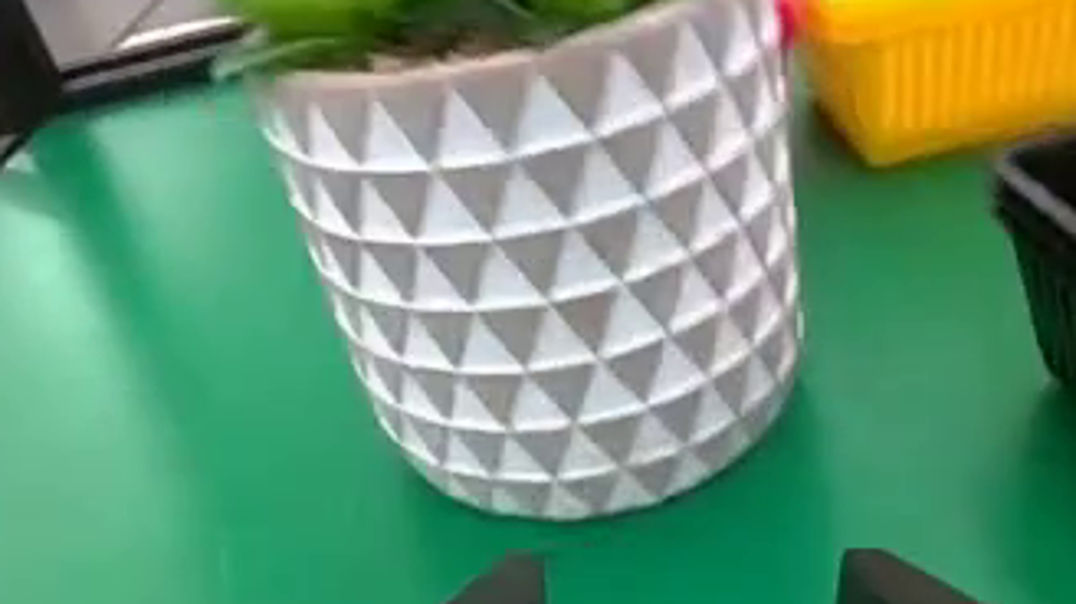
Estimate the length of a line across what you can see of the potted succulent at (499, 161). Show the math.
True size ≈ 12.4 cm
Endpoints: (309, 244), (778, 40)
Apparent size = √((778 - 309)² + (244 - 40)²) = 511 px
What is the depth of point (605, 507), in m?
0.287
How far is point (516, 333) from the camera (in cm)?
24.9
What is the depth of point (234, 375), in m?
0.393
